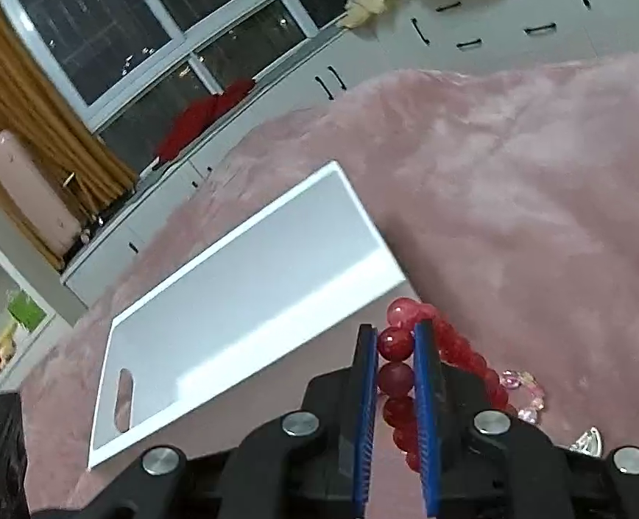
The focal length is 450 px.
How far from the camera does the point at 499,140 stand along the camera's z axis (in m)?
0.435

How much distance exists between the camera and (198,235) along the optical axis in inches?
35.00

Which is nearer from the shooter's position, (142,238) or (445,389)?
(445,389)

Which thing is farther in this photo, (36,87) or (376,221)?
(36,87)

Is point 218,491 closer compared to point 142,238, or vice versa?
point 218,491

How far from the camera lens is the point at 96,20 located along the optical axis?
1.930 m

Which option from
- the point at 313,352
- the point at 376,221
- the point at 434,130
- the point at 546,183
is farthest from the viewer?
the point at 434,130

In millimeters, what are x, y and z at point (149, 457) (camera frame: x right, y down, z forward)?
(-33, 37, 74)

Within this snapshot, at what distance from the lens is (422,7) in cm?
159.0

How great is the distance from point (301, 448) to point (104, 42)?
249.6 cm

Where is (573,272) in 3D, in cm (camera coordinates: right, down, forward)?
(16.3, 1.1, 26.0)

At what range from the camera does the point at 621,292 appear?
8.66 inches

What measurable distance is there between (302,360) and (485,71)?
171.0cm

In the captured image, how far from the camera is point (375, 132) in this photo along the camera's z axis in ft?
2.102

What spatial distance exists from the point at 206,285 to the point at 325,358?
0.189 m

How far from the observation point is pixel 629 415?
0.182 meters

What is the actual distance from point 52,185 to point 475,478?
205.3 centimetres

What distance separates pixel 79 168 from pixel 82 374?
1.373m

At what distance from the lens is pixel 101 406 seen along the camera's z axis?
36.0cm

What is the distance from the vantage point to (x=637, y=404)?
7.12 inches

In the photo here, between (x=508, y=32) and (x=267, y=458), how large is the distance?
5.577 ft

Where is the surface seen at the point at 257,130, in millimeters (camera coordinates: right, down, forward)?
(-179, -350, 1210)

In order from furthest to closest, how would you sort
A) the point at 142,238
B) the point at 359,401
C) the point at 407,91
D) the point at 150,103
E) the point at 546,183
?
the point at 150,103 > the point at 142,238 > the point at 407,91 > the point at 546,183 > the point at 359,401
